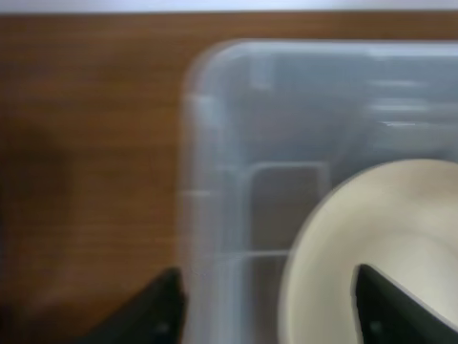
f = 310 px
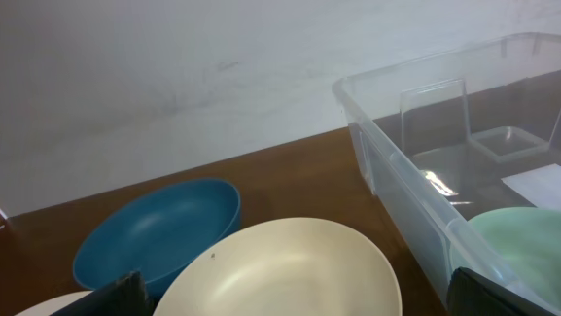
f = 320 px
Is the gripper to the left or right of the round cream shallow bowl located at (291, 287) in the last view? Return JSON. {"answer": "right"}
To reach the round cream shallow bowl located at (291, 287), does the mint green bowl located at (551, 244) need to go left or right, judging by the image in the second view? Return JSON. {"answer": "left"}
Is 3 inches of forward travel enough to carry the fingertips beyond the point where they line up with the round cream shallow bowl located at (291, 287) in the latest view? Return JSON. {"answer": false}
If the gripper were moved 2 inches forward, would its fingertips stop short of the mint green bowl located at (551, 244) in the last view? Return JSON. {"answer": true}
